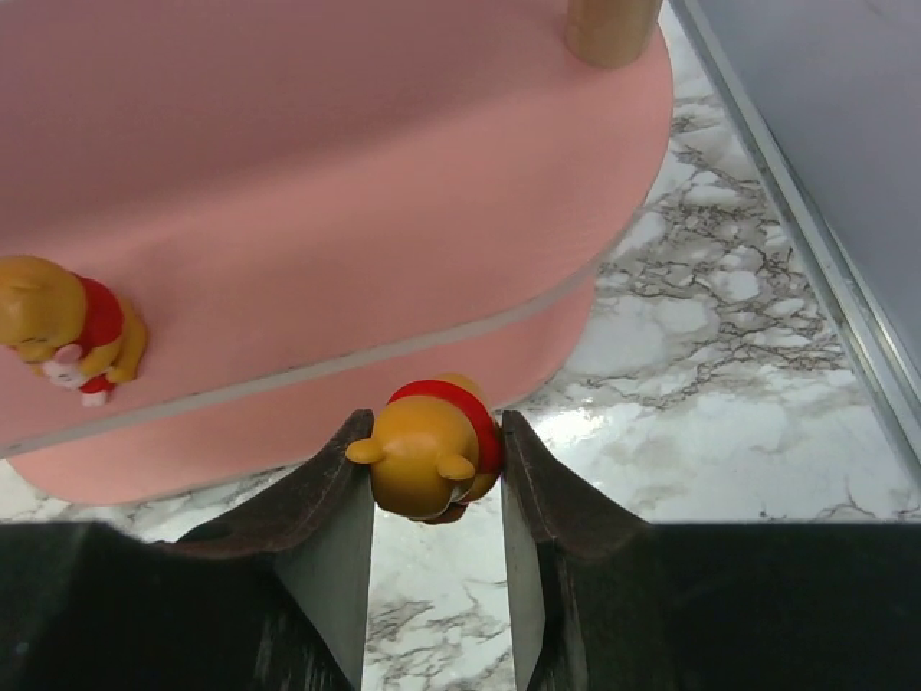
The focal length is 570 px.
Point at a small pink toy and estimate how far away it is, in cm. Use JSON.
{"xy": [62, 370], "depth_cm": 15.9}
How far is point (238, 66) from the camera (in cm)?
20.3
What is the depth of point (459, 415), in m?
0.125
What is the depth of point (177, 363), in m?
0.178
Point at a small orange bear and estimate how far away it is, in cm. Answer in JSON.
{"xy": [433, 446], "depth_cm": 11.5}
